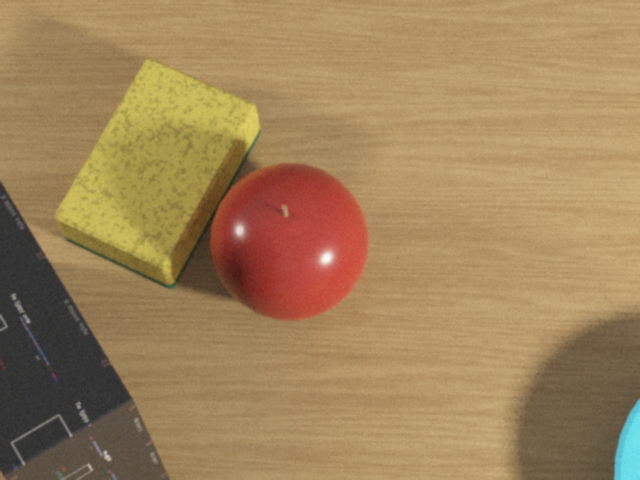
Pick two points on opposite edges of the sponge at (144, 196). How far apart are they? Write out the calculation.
Real size ≈ 10.9 cm
Endpoints: (109, 260), (207, 84)
Size in pixels = √((207 − 109)² + (260 − 84)²) = 201 px
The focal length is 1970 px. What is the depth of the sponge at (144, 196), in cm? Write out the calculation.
Distance from the camera = focal length × real size ÷ size in pixels = 1970 × 10.9 ÷ 201 = 106.8 cm
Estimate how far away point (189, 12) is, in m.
1.122
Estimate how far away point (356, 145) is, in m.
1.088
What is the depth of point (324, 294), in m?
1.003
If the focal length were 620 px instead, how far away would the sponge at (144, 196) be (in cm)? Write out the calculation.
Distance from the camera = focal length × real size ÷ size in pixels = 620 × 10.9 ÷ 201 = 33.6 cm
